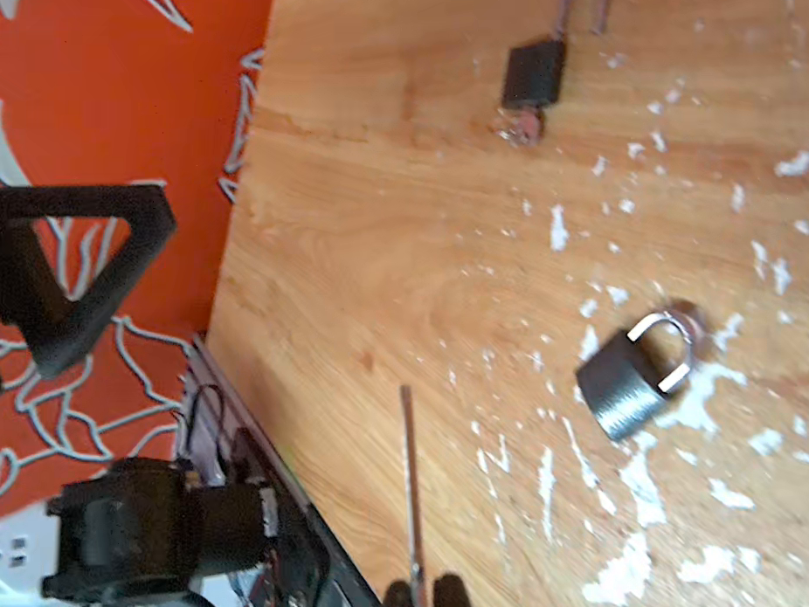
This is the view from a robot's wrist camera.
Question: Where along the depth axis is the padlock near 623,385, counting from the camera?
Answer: 226mm.

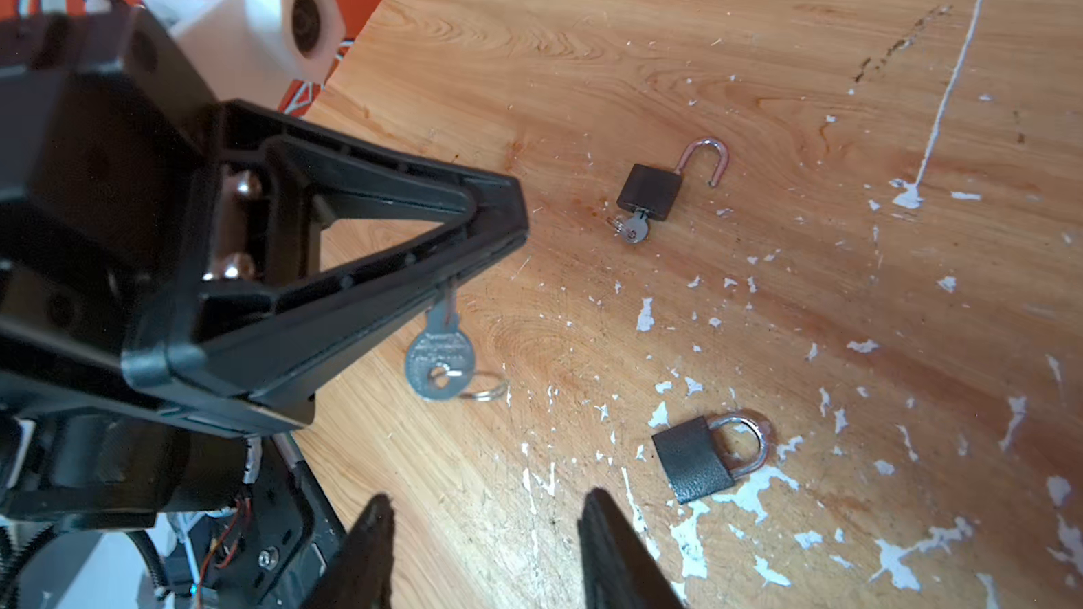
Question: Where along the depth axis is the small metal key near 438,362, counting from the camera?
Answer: 108mm.

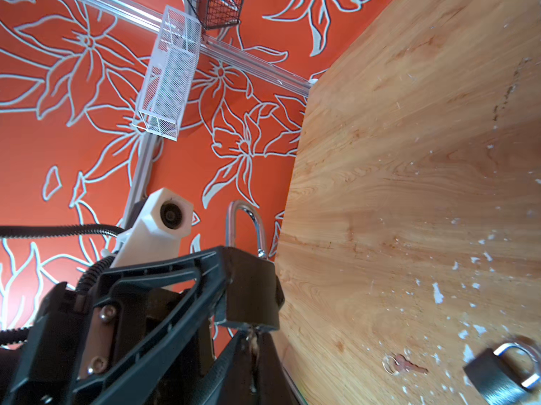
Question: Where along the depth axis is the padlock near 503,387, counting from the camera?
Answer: 183mm.

